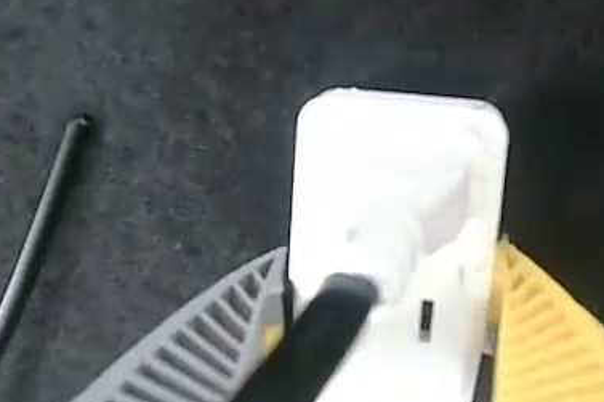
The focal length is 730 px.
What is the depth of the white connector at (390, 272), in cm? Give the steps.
Real size ≈ 3.1 cm
Edges: (289, 264), (490, 280)
Apparent size = √((490 − 289)² + (280 − 264)²) = 202 px
Distance = focal length × real size / apparent size = 730 × 3.1 / 202 = 11.2 cm
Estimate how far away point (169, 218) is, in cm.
13.9
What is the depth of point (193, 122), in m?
0.14
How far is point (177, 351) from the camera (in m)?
0.10
